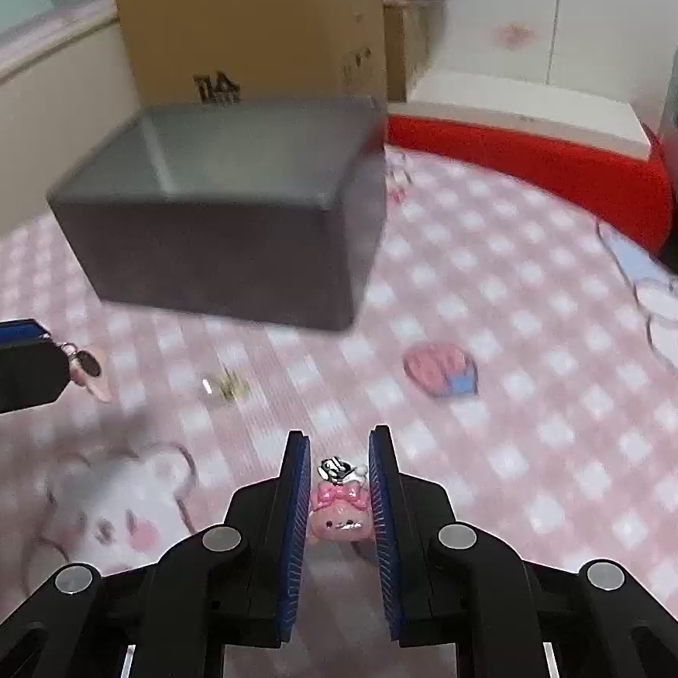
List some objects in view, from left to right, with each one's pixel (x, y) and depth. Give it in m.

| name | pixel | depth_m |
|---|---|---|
| small clear charm | [228, 387] | 0.198 |
| gray box | [273, 211] | 0.166 |

